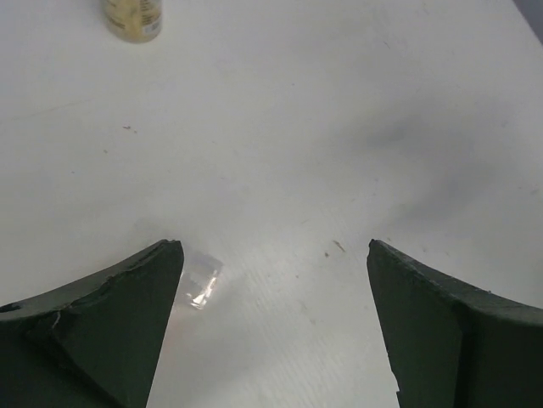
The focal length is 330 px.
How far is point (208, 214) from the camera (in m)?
0.285
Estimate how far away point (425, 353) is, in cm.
8.9
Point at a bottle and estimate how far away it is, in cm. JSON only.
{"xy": [134, 20], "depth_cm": 28.4}
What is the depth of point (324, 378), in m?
0.277
